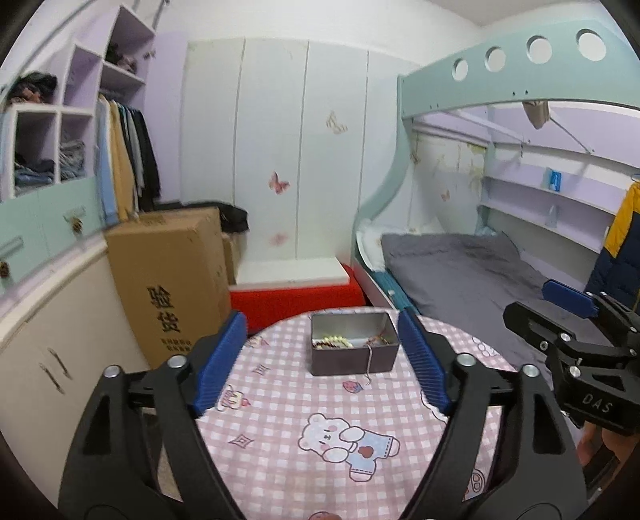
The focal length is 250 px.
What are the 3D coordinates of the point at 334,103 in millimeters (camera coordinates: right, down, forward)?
(74, -864, 1324)

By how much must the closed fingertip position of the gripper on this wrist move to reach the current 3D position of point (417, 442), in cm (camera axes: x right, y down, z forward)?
(12.9, 23.2, 10.7)

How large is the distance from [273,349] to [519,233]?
1.88m

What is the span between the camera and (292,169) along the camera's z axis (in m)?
1.42

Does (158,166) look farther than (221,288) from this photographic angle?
Yes

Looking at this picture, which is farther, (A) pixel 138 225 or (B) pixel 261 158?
(B) pixel 261 158

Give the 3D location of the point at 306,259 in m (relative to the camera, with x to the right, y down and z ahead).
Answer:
(-0.103, 0.086, 1.609)

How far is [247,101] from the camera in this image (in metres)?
1.22

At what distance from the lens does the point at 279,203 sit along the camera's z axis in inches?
58.17

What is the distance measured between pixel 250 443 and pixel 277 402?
8.3cm

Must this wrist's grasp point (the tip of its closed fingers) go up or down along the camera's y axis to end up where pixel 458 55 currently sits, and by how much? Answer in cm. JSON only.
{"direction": "up", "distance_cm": 90.5}

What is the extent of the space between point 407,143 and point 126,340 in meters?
1.92

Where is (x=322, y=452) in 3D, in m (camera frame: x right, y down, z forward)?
(0.000, 0.263, 0.234)

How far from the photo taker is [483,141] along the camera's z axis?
5.057ft

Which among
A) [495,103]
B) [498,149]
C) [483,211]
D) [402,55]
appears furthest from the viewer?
[483,211]

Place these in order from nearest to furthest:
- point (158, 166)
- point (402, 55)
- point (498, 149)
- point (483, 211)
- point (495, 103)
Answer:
1. point (495, 103)
2. point (158, 166)
3. point (402, 55)
4. point (498, 149)
5. point (483, 211)

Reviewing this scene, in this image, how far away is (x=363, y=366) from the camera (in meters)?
0.37

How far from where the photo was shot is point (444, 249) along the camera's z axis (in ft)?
4.51

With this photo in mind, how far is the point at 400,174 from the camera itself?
1.52 m

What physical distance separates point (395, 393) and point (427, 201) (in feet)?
5.16

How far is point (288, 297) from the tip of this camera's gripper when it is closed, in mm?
1198

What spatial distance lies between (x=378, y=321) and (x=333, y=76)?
1437mm

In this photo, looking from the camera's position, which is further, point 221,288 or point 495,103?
point 221,288

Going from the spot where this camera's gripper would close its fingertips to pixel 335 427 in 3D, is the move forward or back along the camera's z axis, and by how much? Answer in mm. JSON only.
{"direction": "forward", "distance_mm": 143}

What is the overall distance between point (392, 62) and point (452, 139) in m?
0.70

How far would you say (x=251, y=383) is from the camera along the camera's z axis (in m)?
0.34

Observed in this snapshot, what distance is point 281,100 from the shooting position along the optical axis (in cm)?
126.1
